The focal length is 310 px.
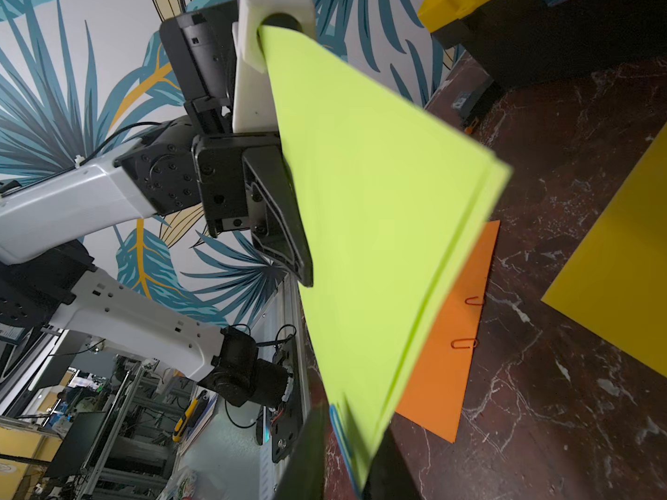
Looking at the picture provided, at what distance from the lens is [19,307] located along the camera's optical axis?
33.9cm

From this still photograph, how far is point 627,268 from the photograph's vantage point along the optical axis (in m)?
0.225

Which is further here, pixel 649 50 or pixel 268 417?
pixel 268 417

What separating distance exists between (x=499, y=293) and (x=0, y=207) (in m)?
0.472

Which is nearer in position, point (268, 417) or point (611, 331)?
point (611, 331)

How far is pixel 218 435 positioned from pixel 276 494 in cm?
76.8

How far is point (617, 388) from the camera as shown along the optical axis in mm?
204

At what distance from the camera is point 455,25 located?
339 millimetres

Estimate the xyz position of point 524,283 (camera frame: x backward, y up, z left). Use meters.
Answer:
(-0.285, -0.028, -0.176)

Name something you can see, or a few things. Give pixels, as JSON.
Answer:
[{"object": "blue clip", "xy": [340, 439]}]

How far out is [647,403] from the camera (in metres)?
0.190

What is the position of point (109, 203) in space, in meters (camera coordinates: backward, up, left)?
(-0.290, 0.040, 0.203)

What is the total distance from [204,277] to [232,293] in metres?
0.081

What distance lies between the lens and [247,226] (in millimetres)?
222

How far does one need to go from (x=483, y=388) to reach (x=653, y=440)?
0.362ft

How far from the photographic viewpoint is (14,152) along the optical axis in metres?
0.598

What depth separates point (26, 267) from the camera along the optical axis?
34.2 centimetres

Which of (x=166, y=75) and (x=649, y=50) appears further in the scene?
(x=166, y=75)
